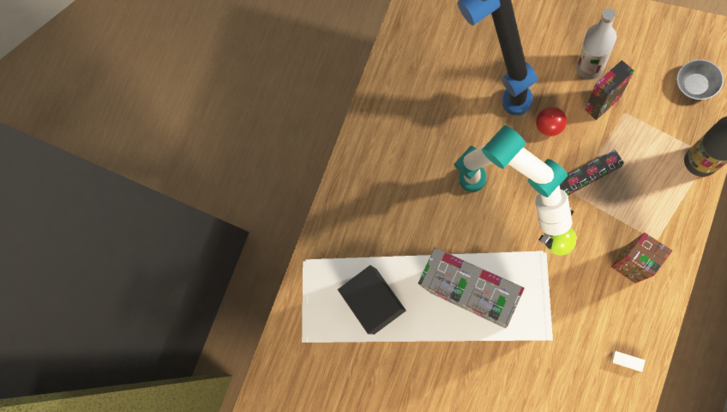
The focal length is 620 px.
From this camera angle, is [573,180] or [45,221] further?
[573,180]

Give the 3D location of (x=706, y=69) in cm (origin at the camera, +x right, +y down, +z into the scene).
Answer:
(93.8, -37.1, 168.9)

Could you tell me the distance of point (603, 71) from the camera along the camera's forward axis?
5.750 ft

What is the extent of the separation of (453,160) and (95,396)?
3.780 ft

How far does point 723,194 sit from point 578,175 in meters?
0.87

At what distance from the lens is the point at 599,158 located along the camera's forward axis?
5.487 feet

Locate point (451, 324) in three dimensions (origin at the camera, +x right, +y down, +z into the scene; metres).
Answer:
(0.163, 0.220, 1.148)

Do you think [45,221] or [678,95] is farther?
[678,95]

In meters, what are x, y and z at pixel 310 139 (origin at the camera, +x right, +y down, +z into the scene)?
(-0.218, -0.275, 2.560)

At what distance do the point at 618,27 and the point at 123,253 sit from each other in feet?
5.13

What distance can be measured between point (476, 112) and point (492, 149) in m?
0.62

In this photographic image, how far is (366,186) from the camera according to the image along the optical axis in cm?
183.3

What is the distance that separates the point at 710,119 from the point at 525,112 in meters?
0.49

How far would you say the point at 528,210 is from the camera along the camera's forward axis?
5.650ft

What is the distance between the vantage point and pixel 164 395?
76.12 inches

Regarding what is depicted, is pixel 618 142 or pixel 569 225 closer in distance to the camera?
pixel 569 225

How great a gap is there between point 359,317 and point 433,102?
91.3cm

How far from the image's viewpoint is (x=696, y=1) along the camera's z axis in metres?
2.35

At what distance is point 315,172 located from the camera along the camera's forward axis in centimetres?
252.6

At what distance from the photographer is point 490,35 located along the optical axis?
72.91 inches

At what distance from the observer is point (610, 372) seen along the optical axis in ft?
5.23
